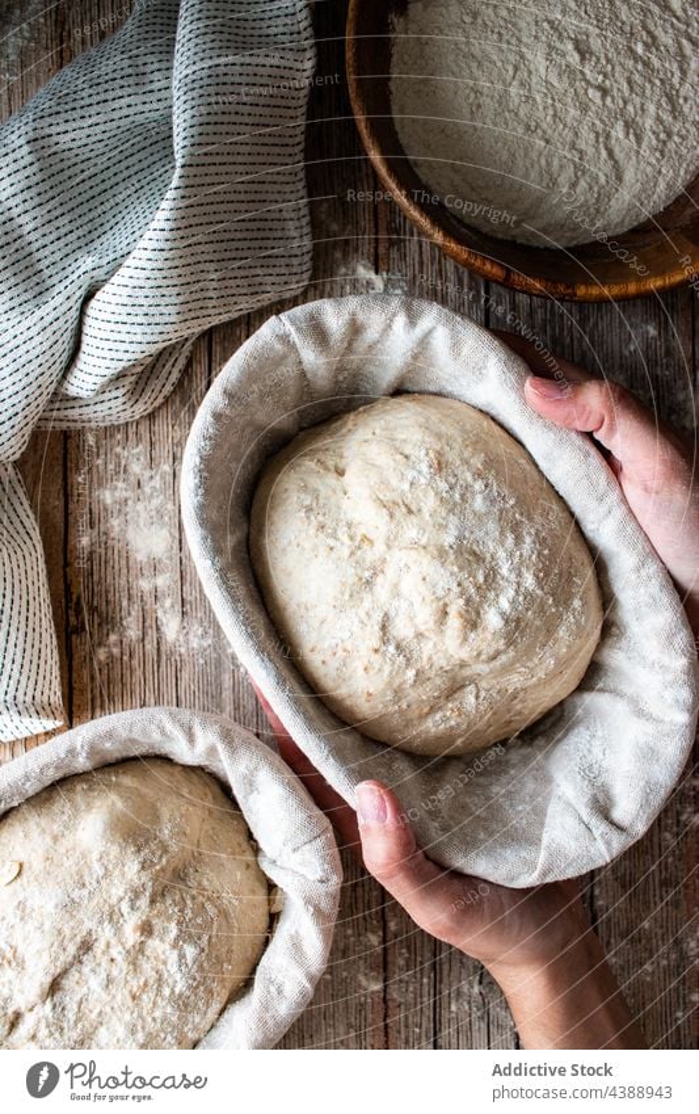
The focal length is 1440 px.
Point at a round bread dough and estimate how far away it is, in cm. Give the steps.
Position in the image: (424, 574)
Endpoints: (308, 429), (539, 715)
Span in the image = sqrt((539 - 308)^2 + (715 - 429)^2) = 368 px
Physical span ≈ 18.5 cm
Distance = focal length * physical span / span in the image = 1440 * 18.5 / 368 = 72.4 cm
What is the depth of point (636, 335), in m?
0.813
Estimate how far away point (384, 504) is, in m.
0.719
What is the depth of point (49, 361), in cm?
75.2
